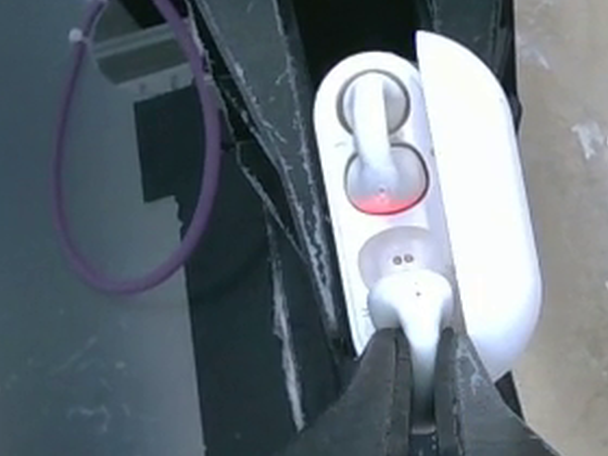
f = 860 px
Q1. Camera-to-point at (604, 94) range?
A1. around 42.8 centimetres

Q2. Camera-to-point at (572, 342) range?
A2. around 38.5 centimetres

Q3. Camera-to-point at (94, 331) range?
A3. around 45.8 centimetres

